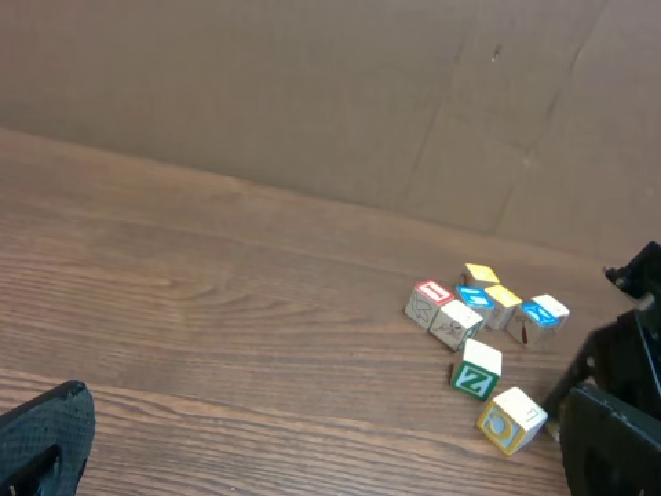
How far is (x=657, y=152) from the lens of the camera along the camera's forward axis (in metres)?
0.61

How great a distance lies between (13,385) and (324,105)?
0.45m

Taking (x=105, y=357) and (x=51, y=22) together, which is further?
(x=51, y=22)

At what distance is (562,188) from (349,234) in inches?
12.79

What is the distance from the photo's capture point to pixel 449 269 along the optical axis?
53.4 centimetres

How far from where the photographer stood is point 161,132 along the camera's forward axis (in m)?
0.58

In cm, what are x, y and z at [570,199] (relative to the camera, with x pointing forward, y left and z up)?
(64.3, -34.3, 7.0)

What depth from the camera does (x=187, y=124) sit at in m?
0.58

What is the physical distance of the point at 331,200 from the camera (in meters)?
0.62

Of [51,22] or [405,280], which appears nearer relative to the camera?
[405,280]

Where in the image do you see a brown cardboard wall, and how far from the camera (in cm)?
(291, 95), 56.5 cm

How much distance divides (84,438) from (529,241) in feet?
2.23

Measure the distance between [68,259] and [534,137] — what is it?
56.6cm

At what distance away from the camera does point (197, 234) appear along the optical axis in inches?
18.03

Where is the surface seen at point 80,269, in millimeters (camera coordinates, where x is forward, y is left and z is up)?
(365, 208, -18)

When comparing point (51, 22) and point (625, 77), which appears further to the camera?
point (625, 77)

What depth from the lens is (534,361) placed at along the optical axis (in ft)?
1.38

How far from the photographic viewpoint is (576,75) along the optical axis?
0.56 meters
